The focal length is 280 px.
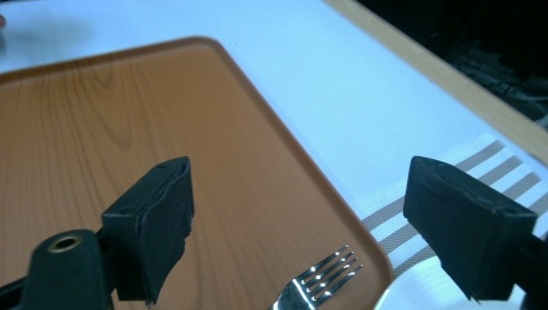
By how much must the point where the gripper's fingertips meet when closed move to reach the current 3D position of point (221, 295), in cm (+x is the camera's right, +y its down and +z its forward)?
(-4.6, 9.4, 8.8)

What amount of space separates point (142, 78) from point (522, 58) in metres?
1.90

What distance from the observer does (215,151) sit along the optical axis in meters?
0.28

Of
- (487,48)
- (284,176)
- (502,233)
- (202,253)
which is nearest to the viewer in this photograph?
(502,233)

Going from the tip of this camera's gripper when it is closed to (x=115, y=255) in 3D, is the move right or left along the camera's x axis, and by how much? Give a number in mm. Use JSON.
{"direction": "left", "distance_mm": 44}

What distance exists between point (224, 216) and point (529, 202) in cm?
29.6

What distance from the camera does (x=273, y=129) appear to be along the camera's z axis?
0.993ft

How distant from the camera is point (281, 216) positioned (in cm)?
24.3

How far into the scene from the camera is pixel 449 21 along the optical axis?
61.01 inches

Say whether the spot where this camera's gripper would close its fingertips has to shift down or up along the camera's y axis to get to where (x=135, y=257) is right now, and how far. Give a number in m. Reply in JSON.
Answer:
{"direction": "down", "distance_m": 0.017}

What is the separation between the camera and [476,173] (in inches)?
11.49

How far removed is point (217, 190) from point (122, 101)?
0.16 metres

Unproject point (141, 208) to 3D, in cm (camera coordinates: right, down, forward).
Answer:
(-3.0, 1.2, 6.4)

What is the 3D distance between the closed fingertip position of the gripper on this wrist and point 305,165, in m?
0.16

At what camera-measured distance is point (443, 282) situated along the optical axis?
191 millimetres

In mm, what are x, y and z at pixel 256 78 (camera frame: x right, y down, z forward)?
(-22, -98, 358)

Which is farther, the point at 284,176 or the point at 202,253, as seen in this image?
the point at 284,176

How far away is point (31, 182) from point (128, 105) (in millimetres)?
114

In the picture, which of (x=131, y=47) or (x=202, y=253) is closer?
(x=202, y=253)

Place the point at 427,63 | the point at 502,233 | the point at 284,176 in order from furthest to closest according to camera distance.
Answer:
the point at 427,63, the point at 284,176, the point at 502,233

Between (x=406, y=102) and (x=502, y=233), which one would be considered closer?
(x=502, y=233)

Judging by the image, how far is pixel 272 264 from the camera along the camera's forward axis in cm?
21.7

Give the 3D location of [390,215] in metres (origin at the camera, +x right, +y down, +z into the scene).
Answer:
(0.106, 0.055, 0.254)

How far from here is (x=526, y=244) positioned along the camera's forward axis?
0.06 meters

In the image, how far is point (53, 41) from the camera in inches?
14.28

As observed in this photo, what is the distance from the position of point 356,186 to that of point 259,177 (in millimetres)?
93

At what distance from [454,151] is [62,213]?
15.11 inches
